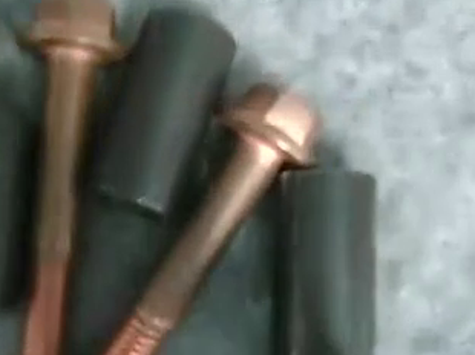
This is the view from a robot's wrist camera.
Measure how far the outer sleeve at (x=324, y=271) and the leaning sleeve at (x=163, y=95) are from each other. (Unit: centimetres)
4.0 centimetres
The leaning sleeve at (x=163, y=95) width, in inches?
0.6 inches
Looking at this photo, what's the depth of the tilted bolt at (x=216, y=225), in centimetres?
12.0 centimetres
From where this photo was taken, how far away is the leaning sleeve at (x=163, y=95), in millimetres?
116 millimetres
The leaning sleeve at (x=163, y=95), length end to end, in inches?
1.4 inches
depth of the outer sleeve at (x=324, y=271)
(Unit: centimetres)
11.4 centimetres
